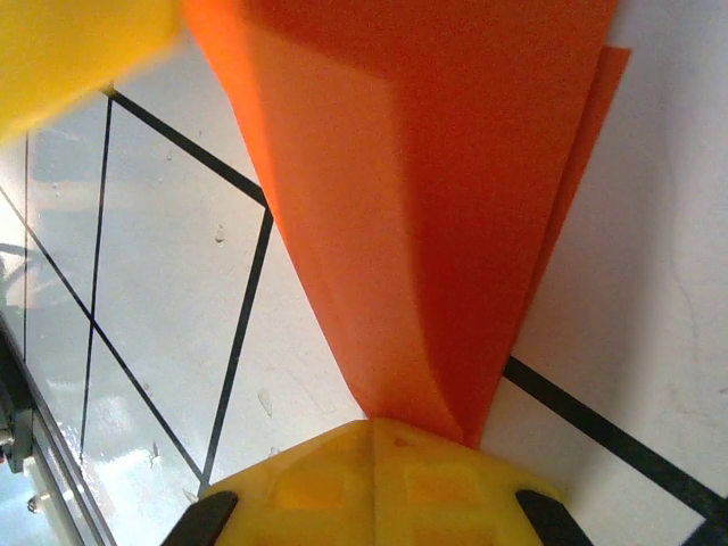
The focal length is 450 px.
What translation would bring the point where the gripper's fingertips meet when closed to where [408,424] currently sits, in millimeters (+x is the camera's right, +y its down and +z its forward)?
(7, -6, -8)

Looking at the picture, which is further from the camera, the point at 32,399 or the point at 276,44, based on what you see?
the point at 32,399

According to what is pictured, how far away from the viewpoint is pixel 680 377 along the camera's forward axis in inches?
2.32

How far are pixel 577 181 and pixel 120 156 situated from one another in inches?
6.23

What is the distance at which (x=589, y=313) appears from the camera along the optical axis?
0.07 meters

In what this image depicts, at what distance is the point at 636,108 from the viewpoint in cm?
5.9

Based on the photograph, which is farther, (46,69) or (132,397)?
(132,397)

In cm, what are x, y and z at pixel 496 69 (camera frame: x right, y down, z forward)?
(2.0, -3.1, 6.6)

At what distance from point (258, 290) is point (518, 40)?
0.269 feet

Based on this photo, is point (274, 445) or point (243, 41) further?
point (274, 445)

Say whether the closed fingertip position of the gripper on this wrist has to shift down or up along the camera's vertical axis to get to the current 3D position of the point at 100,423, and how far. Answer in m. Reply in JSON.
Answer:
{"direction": "down", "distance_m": 0.035}

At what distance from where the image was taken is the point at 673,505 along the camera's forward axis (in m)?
0.06

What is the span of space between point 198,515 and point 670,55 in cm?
8.5

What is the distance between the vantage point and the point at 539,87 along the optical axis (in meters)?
0.06

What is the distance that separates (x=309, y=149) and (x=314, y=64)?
16 millimetres

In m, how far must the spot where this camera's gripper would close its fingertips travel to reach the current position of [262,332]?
0.04

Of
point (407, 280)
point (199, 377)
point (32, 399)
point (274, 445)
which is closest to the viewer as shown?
point (407, 280)

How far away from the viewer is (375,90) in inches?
3.06

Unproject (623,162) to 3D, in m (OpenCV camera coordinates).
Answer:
(0.035, -0.016, 0.060)

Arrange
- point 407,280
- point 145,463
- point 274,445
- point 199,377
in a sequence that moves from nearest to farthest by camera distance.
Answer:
point 407,280 → point 274,445 → point 199,377 → point 145,463

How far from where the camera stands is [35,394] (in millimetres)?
288

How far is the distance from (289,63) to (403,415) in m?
0.07

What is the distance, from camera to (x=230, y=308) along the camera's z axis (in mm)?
127

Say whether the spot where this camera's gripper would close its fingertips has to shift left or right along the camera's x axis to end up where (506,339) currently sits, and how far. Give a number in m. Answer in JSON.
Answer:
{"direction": "right", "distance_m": 0.021}

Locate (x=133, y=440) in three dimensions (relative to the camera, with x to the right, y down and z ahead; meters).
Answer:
(-0.097, 0.068, 0.187)

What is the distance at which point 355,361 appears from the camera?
0.10 meters

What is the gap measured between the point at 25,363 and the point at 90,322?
0.14 meters
